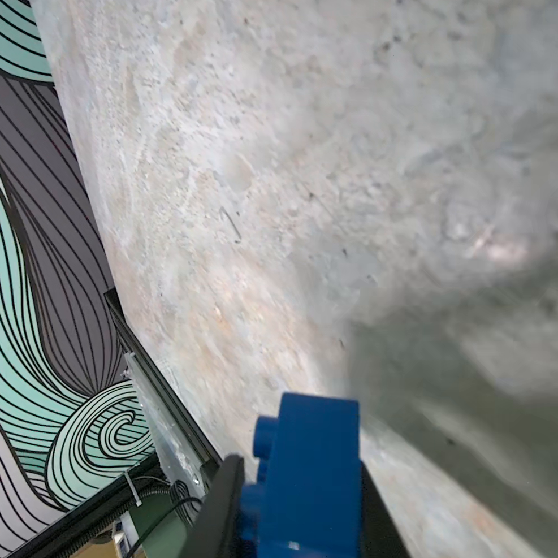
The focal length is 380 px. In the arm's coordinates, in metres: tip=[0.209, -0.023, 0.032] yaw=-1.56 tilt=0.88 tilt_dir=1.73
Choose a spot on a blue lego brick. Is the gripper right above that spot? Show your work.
Blue lego brick: at (316, 436)
Spot straight below the gripper: (358, 407)
Error right in the image ~ 0.006 m (as if seen from straight overhead; perspective puts the point's pixel left of the landing spot)
Error up in the image ~ 0.019 m (as if seen from straight overhead; perspective puts the point's pixel below the landing spot)
Image right, in the arm's axes = (cos(yaw), sin(yaw)) = (cos(-1.56), sin(-1.56)) = (0.011, -1.000)
Image up, in the arm's axes = (-sin(yaw), cos(yaw)) = (1.000, 0.011)
Move = error right * image right + error up * image up = 0.006 * (0.011, -1.000) + 0.019 * (1.000, 0.011) = (0.019, -0.006) m
Target = tip + move = (0.209, -0.023) + (0.019, -0.006) = (0.228, -0.029) m
Length of the move = sqrt(0.019**2 + (-0.006)**2) = 0.01992 m
Lined up (within 0.02 m)? 0.01992 < 0.02, so yes
